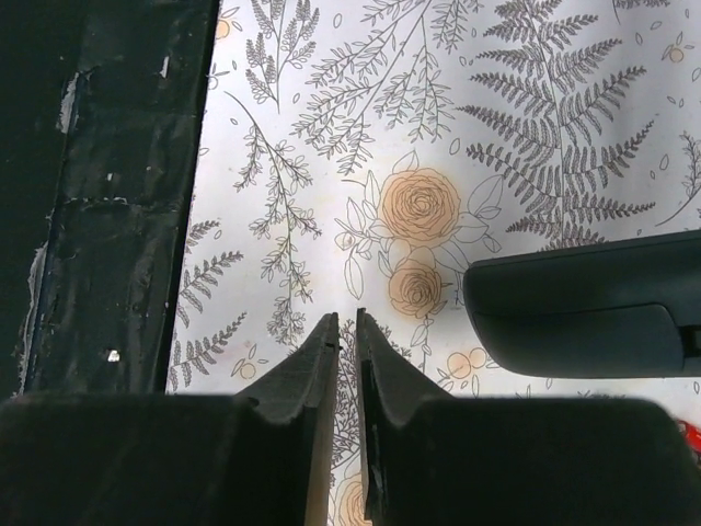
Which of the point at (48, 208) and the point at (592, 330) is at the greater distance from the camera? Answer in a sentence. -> That's the point at (48, 208).
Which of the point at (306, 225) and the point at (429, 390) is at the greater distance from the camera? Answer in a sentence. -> That's the point at (306, 225).
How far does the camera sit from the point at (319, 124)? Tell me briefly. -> Somewhere near 21.7 cm.
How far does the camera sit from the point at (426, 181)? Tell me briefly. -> About 21.5 cm from the camera.
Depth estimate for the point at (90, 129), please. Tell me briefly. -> Approximately 21.7 cm.
